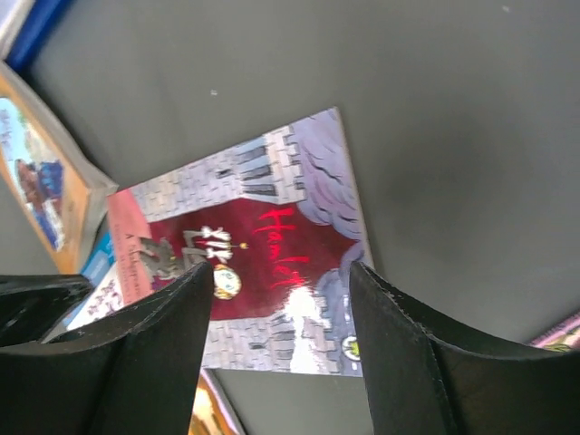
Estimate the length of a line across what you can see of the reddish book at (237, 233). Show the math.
Physical span ≈ 12.9 cm
Edges: (220, 152), (266, 369)
Span in the image = √((266 - 220)² + (369 - 152)²) = 222 px
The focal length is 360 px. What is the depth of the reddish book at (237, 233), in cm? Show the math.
Distance = focal length · physical span / span in the image = 360 · 12.9 / 222 = 20.9 cm
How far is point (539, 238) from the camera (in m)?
0.131
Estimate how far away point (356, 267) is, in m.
0.136
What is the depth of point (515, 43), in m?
0.128
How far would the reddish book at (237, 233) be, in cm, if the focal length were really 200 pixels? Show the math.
Distance = focal length · physical span / span in the image = 200 · 12.9 / 222 = 11.6 cm
